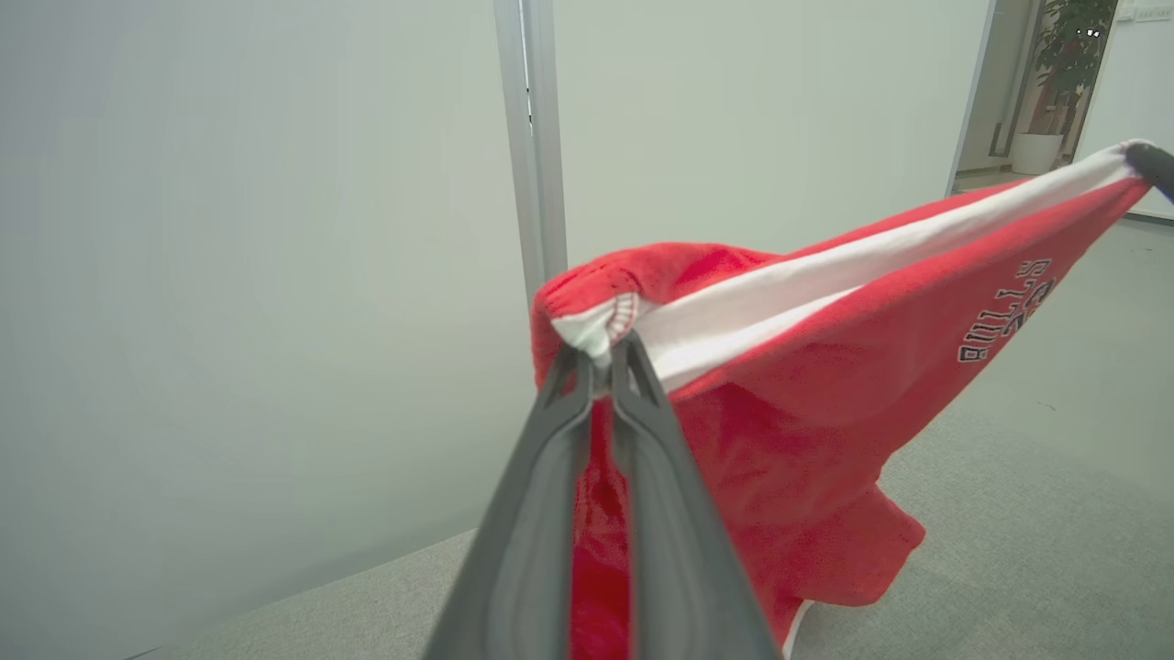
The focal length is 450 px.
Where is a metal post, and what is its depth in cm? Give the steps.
Location: (533, 137)
Endpoints: (511, 155), (560, 152)
Size in pixels = √((560 - 511)² + (155 - 152)²) = 49 px
Real size ≈ 5.5 cm
Distance from the camera = focal length · real size / size in pixels = 450 · 5.5 / 49 = 50.5 cm
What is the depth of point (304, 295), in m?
0.430
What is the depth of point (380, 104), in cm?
42.0
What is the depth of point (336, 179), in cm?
42.1
